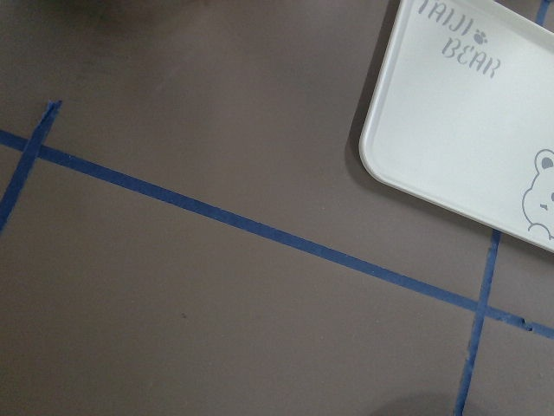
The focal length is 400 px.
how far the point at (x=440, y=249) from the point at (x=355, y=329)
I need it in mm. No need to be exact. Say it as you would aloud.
One hundred eight millimetres.
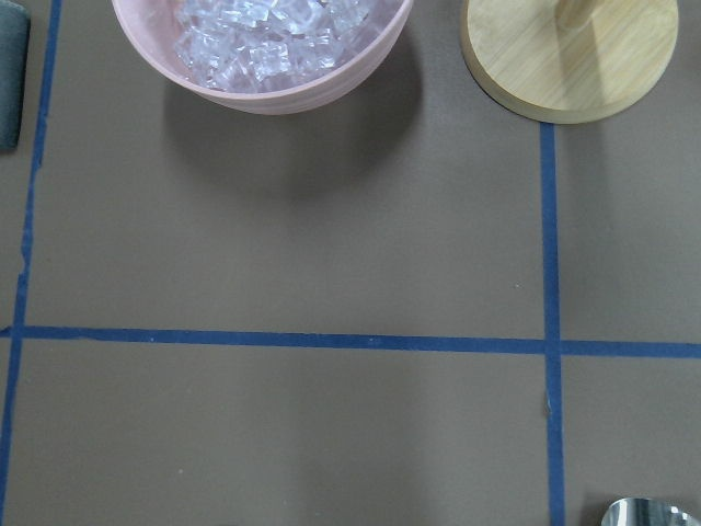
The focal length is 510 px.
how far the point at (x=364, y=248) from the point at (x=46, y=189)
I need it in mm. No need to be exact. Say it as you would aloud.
Two hundred sixty-four millimetres.
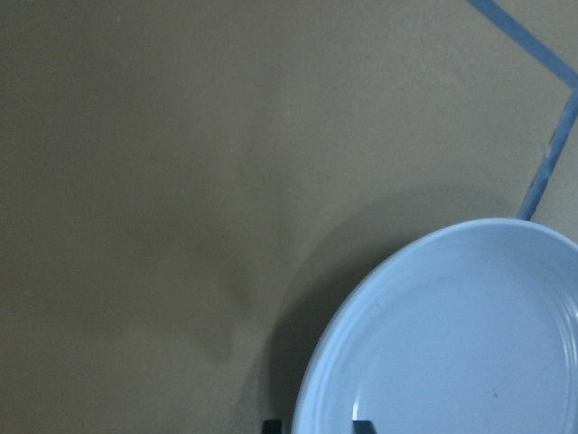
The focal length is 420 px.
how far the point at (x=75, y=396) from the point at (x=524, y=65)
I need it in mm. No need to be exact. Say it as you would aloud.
Two hundred seventy-two millimetres.
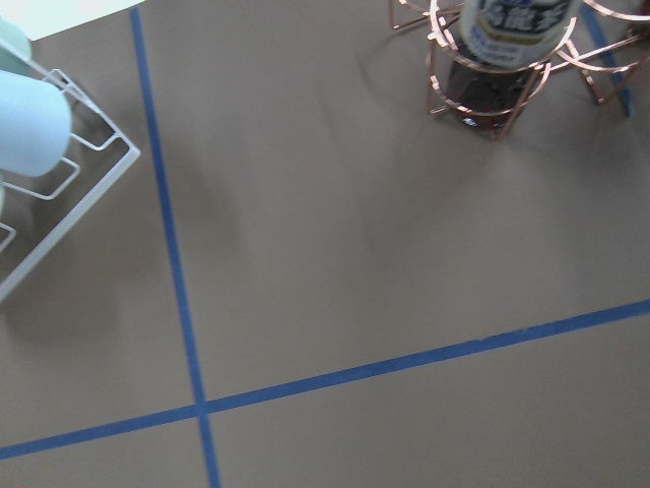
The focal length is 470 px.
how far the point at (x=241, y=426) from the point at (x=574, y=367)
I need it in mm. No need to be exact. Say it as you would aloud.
Two hundred sixty-one millimetres.
